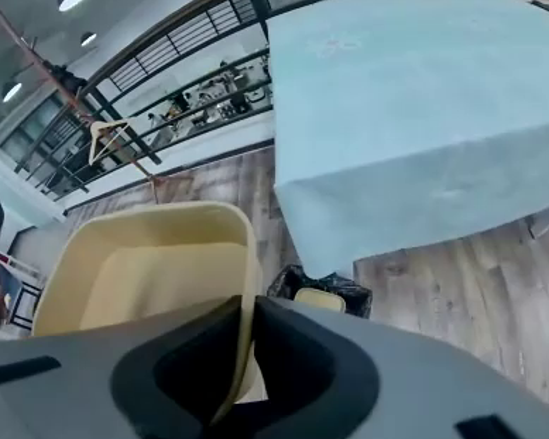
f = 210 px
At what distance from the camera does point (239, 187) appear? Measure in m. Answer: Roughly 1.308 m.
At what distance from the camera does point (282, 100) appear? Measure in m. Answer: Roughly 0.305 m.
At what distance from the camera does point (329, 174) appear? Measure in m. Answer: Roughly 0.211 m.
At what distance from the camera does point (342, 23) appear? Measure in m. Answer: Roughly 0.432 m.
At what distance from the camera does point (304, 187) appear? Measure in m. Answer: Roughly 0.225 m.
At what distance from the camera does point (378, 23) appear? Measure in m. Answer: Roughly 0.369 m.
